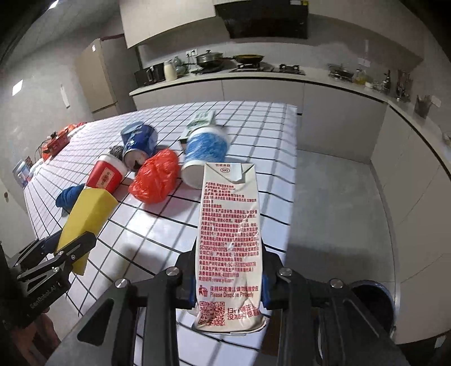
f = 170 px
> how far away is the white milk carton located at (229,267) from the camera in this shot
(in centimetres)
Its depth is about 8.4 centimetres.
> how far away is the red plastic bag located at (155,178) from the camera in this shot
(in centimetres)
Its depth is about 22.2 centimetres.
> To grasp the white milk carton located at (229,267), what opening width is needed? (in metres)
Roughly 0.035 metres.
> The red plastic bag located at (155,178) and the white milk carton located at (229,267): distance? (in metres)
Estimated: 0.179 metres.
